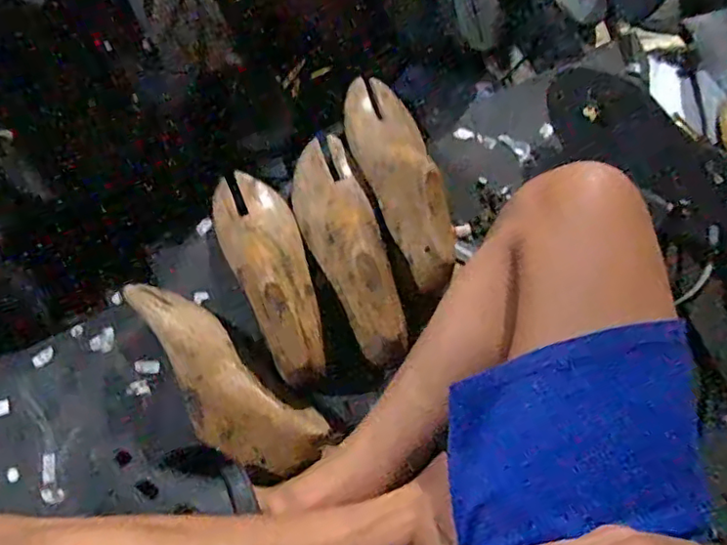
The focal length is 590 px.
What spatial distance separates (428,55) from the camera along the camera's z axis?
0.651 meters

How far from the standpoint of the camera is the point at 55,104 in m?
0.541

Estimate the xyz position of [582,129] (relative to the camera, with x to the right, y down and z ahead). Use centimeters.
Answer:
(23.9, -15.6, 64.2)

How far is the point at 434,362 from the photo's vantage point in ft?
1.621

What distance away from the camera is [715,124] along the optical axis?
26.05 inches

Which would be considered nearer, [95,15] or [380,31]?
[95,15]

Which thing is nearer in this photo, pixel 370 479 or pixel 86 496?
pixel 370 479

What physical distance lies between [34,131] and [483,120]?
0.454m

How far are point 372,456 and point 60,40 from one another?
0.456 metres

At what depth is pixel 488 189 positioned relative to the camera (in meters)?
0.632

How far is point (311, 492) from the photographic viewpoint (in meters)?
0.496

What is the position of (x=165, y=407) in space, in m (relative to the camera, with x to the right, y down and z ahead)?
(-0.194, 0.132, 0.575)

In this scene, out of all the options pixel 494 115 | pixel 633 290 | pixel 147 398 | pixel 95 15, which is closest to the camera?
pixel 633 290

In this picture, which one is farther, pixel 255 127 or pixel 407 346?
pixel 255 127

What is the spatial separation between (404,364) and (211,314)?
20.3cm

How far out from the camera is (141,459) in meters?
0.559

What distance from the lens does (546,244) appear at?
45.6 centimetres

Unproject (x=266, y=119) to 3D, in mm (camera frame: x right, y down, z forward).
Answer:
(-101, -159, 611)

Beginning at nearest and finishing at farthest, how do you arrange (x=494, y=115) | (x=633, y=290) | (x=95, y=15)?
1. (x=633, y=290)
2. (x=95, y=15)
3. (x=494, y=115)

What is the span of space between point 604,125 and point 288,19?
349mm

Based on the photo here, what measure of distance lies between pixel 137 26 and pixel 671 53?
1.914 ft

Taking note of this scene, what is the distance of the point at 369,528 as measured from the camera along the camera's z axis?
482mm

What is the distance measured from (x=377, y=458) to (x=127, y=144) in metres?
0.384
